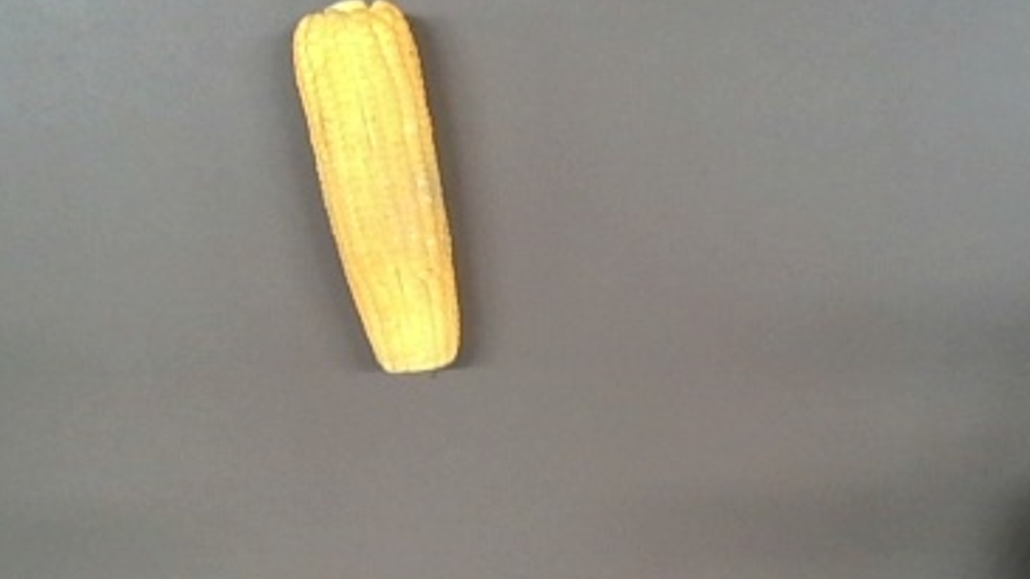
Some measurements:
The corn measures 4.6 cm across.
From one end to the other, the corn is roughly 15.3 cm.
